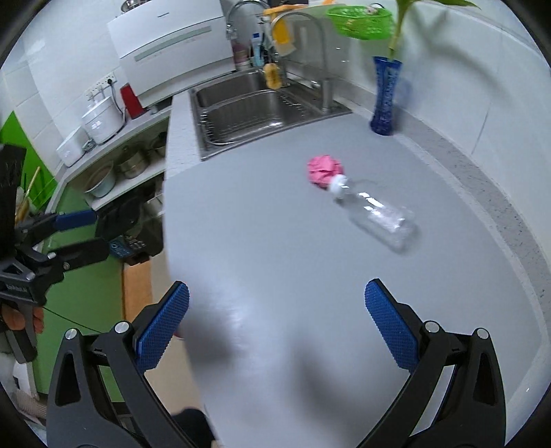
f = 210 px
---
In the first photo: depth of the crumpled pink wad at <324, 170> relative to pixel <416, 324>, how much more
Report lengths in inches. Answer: 9.7
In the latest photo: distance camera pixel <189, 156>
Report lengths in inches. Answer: 18.1
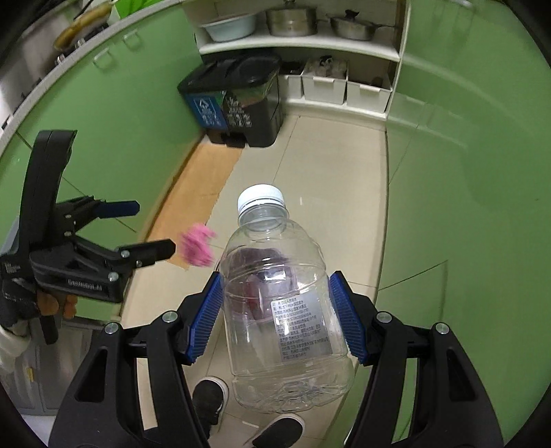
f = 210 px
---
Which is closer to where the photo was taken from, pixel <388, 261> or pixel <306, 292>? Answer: pixel <306, 292>
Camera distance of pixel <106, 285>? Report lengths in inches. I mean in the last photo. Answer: 3.8
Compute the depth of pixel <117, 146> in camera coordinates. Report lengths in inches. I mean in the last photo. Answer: 21.8
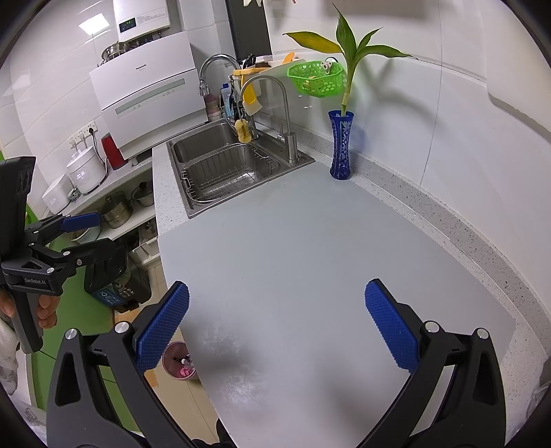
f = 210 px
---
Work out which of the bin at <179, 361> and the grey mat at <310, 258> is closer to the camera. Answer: grey mat
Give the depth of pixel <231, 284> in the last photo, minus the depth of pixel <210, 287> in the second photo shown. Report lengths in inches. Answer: 10.5
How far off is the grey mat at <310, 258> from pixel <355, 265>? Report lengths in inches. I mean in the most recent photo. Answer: 3.3
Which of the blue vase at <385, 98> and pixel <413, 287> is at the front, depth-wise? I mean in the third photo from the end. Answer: pixel <413, 287>
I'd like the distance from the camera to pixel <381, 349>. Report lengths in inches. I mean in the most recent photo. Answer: 9.7
